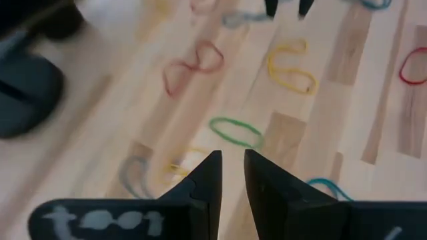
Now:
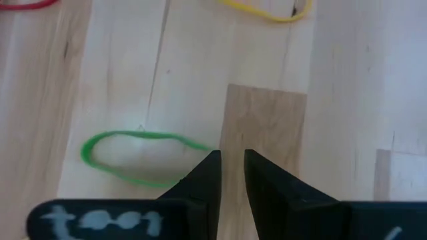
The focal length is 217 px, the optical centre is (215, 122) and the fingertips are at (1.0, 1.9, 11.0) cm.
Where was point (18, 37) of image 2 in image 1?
[196, 81]
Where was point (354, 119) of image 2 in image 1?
[327, 138]
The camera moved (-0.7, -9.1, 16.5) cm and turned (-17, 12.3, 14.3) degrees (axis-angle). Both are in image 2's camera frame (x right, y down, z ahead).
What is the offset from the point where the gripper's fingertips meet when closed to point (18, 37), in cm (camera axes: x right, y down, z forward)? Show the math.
In image 1: (196, 81)
Lens distortion: small
Corrected for the turn = (196, 81) rotated by (17, -12.3, -14.3) degrees = (122, 18)
Disparity in x = 122 - 18 = 104 px
Pixels from centre = 122 - 215 = -93 px
Depth = (focal length * move right - pixels from centre * move ahead) / disparity = (217 * (-0.7) - (-93) * 16.5) / 104 = (-151.9 - (-1534.5)) / 104 = 1382.6 / 104 = 13.3 cm
Right of the camera: about -12.2 cm
Down from the camera: about -5.3 cm
Offset = (right, down, depth) - fingertips = (-12.2, -5.3, 13.3) - (1.0, 1.9, 11.0) = (-13.2, -7.2, 2.3) cm
Would closing now pinch that exact spot? no
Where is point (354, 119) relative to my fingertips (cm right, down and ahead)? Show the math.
In image 1: (327, 138)
Lens distortion: small
Corrected for the turn = (327, 138) rotated by (17, -12.3, -14.3) degrees = (269, 53)
Disparity in x = 269 - 354 = -85 px
Pixels from centre = 269 - 215 = 54 px
Depth = (focal length * move right - pixels from centre * move ahead) / disparity = (217 * (-0.7) - 54 * 16.5) / (-85) = (-151.9 - 891) / (-85) = -1042.9 / (-85) = 12.3 cm
Right of the camera: about 8.1 cm
Down from the camera: about -0.2 cm
Offset = (right, down, depth) - fingertips = (8.1, -0.2, 12.3) - (1.0, 1.9, 11.0) = (7.1, -2.1, 1.3) cm
Would closing now pinch that exact spot? no
